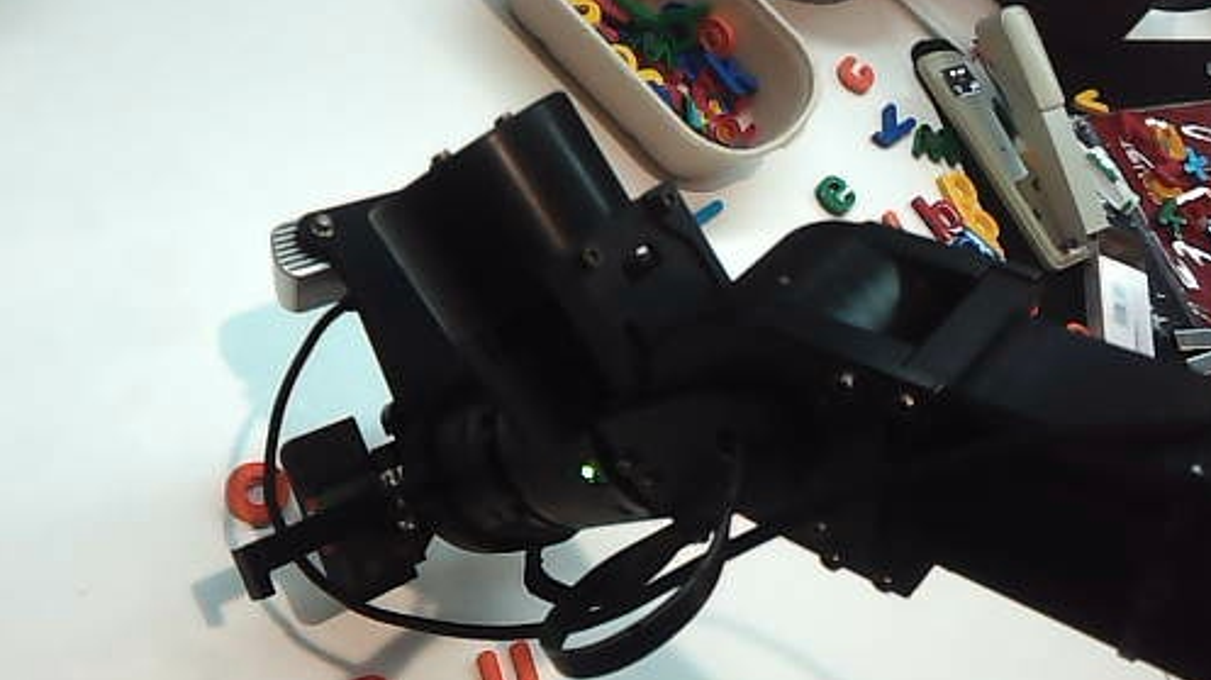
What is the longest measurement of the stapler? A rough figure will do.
Approx. 6 inches

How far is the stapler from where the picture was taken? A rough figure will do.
Approx. 27 inches

